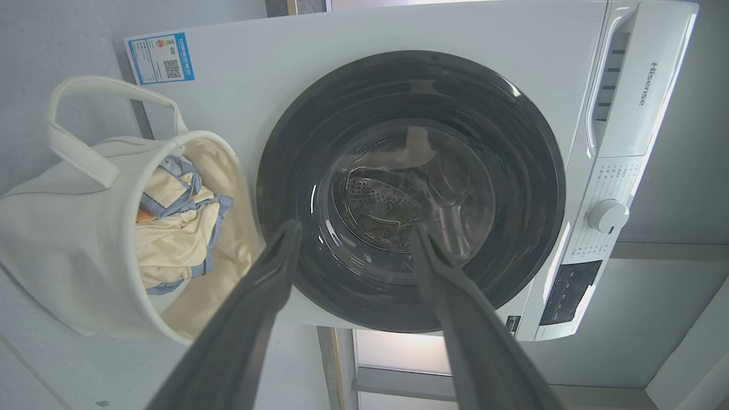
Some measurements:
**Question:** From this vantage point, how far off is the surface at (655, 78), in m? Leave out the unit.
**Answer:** 0.352

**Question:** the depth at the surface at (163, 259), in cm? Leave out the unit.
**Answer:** 37.3

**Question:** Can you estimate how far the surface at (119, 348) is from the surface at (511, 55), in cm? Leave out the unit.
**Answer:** 77.2

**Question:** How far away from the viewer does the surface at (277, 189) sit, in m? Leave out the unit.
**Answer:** 0.468

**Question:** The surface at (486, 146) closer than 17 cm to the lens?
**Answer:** No.

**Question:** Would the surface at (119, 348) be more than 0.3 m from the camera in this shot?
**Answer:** Yes.

